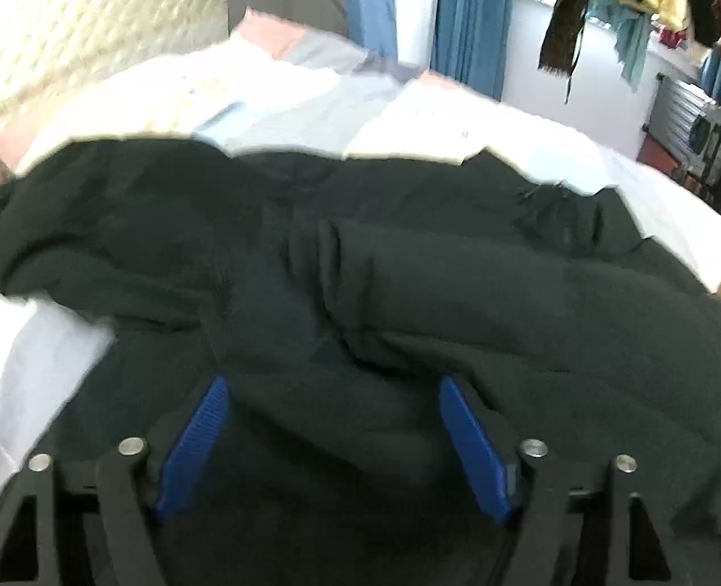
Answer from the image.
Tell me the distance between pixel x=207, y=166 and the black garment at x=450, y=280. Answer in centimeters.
About 20.8 centimeters.
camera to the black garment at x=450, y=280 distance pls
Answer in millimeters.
About 159 millimeters.
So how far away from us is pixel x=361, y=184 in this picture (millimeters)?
About 298 millimeters.
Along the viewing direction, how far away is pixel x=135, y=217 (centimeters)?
About 22.8 centimeters.
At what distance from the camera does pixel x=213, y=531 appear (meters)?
About 0.124 meters.
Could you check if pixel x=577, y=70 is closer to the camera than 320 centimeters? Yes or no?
Yes.
